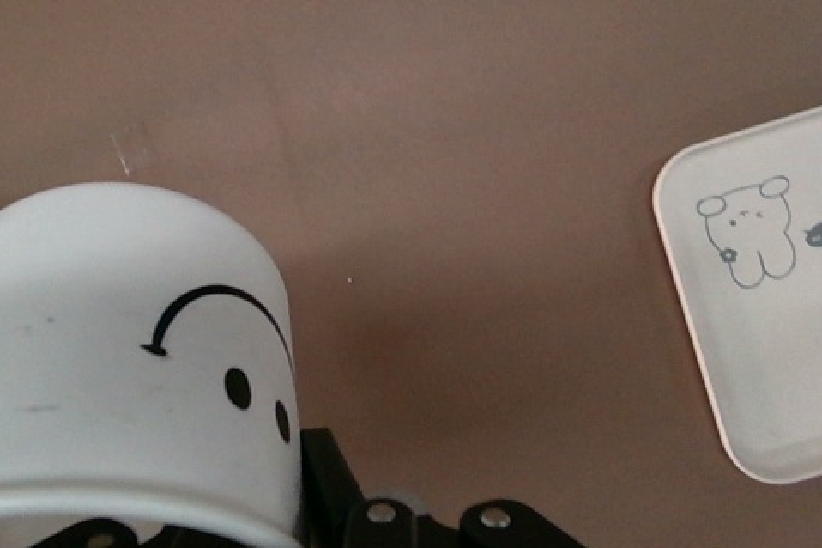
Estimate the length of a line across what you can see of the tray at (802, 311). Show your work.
Physical size ≈ 22.6 cm
Opposite edges: (768, 122), (768, 483)
Size in pixels = 483 - 122 = 361 px
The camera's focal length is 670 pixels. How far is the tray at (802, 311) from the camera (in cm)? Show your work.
Distance = focal length × physical size / size in pixels = 670 × 22.6 / 361 = 41.9 cm
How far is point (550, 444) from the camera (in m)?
0.42
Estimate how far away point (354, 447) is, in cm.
43.0
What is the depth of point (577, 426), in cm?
42.4
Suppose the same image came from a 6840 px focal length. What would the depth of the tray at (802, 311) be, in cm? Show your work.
Distance = focal length × physical size / size in pixels = 6840 × 22.6 / 361 = 428.2 cm
